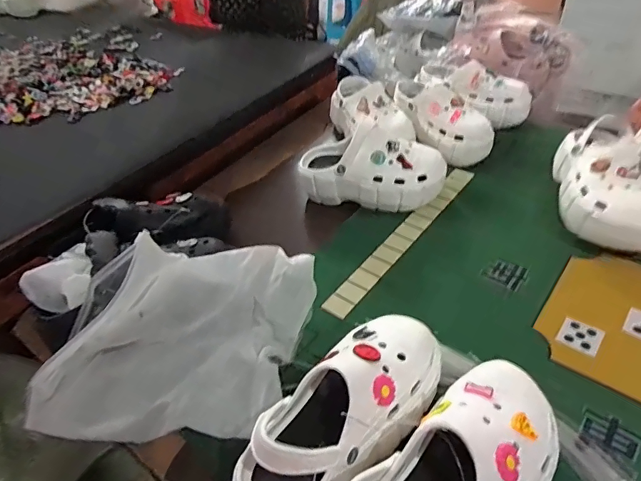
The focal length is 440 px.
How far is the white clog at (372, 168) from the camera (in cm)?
75.6
